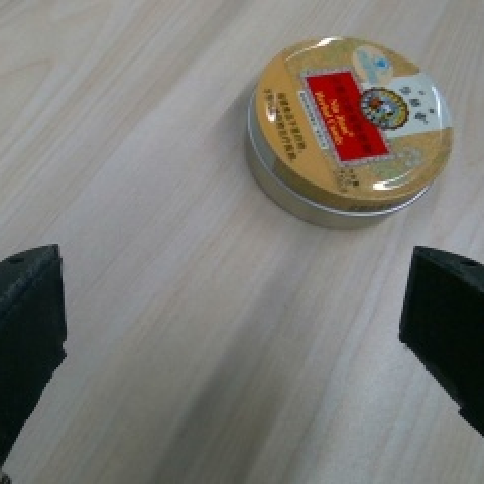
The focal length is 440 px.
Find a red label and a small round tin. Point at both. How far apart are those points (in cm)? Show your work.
Red label: at (333, 87), depth: about 15.5 cm
Small round tin: at (347, 109), depth: about 15.1 cm
Difference in the image plane: about 1.0 cm
Depth difference = 15.5 - 15.1 = 0.4 cm
Straight-line distance = sqrt(difference in the image plane^2 + depth difference^2) = sqrt(1.0^2 + 0.4^2) = 1.1 cm
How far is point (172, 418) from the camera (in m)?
0.13
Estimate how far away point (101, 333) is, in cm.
14.0
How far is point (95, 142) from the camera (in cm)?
16.7
